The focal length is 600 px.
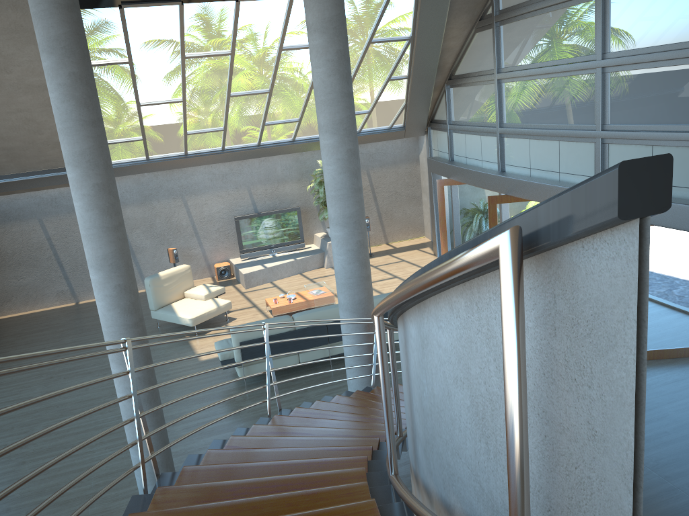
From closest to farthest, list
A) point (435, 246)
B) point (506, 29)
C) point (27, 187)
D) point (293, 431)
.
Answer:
point (293, 431) < point (506, 29) < point (27, 187) < point (435, 246)

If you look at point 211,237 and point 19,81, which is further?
point 211,237

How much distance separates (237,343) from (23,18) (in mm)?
4989

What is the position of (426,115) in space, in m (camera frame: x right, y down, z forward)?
(1.83, -3.17, 13.28)

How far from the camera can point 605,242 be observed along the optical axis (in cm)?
98

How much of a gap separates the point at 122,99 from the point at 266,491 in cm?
870

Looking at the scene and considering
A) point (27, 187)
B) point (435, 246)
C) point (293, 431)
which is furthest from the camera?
point (435, 246)

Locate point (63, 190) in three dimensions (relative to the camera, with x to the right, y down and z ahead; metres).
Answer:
(-6.03, -1.45, 12.82)

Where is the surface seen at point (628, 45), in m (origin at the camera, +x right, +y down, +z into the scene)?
(3.39, -2.54, 7.13)

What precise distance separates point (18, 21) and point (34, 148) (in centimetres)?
356

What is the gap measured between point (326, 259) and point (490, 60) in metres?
5.81

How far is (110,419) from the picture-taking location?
7917mm

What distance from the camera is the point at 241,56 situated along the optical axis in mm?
9489

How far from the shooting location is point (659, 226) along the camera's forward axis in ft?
22.4

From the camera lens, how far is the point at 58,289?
13.2 meters

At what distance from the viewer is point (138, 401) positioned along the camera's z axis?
293cm

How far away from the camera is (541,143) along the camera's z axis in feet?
29.6

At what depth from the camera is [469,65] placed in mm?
11017

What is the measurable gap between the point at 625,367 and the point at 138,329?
17.0 feet

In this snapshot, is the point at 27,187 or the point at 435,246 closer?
the point at 27,187

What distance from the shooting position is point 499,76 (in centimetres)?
979

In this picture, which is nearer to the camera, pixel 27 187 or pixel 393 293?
pixel 393 293

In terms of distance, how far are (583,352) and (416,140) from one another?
14544 millimetres
